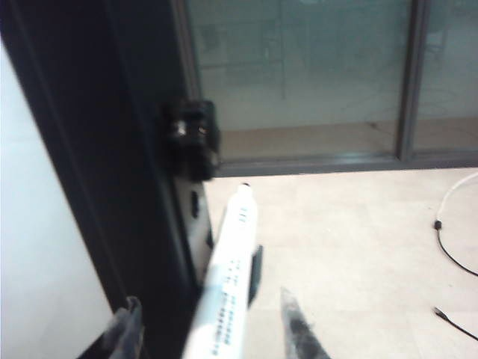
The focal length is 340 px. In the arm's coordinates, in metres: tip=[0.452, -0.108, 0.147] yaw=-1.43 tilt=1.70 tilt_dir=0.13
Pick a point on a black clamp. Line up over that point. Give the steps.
Black clamp: pixel (192, 137)
Where the gripper would land: (211, 310)
Error right in the picture ≈ 0.001 m
Error up in the picture ≈ 0.006 m
Picture right, in the arm's axes = (cos(yaw), sin(yaw)) = (cos(-1.43), sin(-1.43)) = (0.140, -0.990)
Picture up, in the arm's axes = (-sin(yaw), cos(yaw)) = (0.990, 0.140)
Move = error right * picture right + error up * picture up = 0.001 * (0.140, -0.990) + 0.006 * (0.990, 0.140) = (0.006, 0.000) m
Goal = tip + move = (0.452, -0.108) + (0.006, 0.000) = (0.458, -0.108) m
Distance to move = sqrt(0.006^2 + 0.000^2) = 0.006 m
Lined up already (within 0.02 m)? 0.006 < 0.02, so yes
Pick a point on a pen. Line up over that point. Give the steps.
Pen: pixel (232, 261)
Where the gripper would land: (211, 310)
Error right in the picture ≈ 0.005 m
Error up in the picture ≈ 0.017 m
Picture right, in the arm's axes = (cos(yaw), sin(yaw)) = (cos(-1.43), sin(-1.43)) = (0.140, -0.990)
Picture up, in the arm's axes = (-sin(yaw), cos(yaw)) = (0.990, 0.140)
Move = error right * picture right + error up * picture up = 0.005 * (0.140, -0.990) + 0.017 * (0.990, 0.140) = (0.018, -0.003) m
Goal = tip + move = (0.452, -0.108) + (0.018, -0.003) = (0.470, -0.111) m
Distance to move = sqrt(0.018^2 + (-0.003)^2) = 0.018 m
Lined up already (within 0.02 m)? 0.018 < 0.02, so yes
